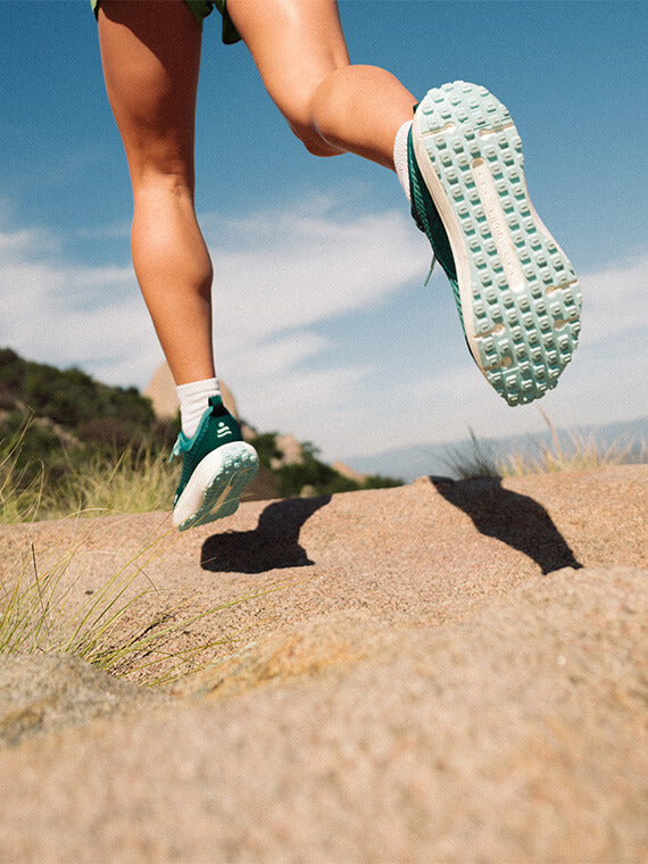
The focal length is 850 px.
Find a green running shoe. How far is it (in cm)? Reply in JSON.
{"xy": [492, 240], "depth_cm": 69.6}
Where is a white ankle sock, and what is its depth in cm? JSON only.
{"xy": [403, 157], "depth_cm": 71.6}
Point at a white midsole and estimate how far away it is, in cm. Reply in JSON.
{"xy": [450, 232], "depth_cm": 70.5}
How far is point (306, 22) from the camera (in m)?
0.822
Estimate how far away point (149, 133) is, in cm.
98.6
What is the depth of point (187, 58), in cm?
96.9
